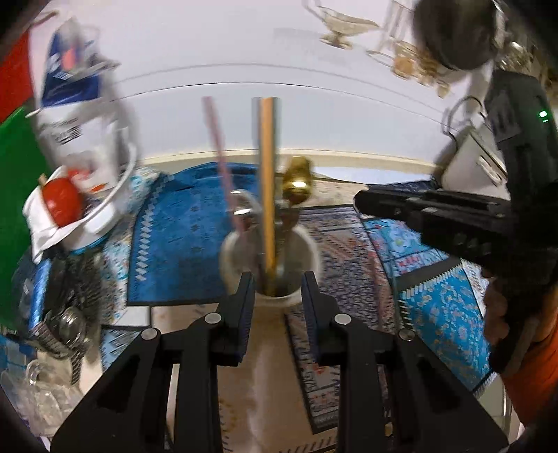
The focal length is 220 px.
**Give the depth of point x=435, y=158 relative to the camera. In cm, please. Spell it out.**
Forty-nine centimetres.

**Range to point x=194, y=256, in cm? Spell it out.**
Twenty-eight centimetres.

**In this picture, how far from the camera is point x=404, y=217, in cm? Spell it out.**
Twelve centimetres.

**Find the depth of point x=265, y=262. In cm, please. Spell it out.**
Twenty-two centimetres.

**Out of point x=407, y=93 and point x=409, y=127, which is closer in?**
Point x=407, y=93.

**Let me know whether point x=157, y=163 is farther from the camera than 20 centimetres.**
Yes.

